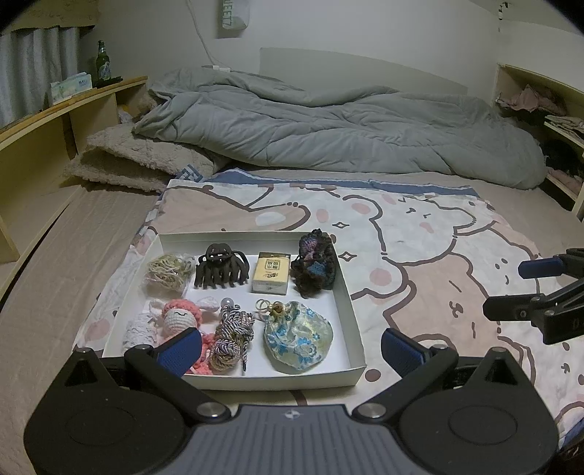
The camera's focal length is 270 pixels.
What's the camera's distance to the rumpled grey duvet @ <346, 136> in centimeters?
82.4 cm.
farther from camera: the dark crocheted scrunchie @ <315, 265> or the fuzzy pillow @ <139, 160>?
The fuzzy pillow.
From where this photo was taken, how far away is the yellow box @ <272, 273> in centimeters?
42.2 cm.
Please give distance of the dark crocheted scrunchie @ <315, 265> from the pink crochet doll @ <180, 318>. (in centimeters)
20.9 cm.
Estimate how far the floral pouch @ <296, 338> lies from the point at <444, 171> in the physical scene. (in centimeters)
91.9 cm.
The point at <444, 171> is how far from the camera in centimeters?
87.8 cm.
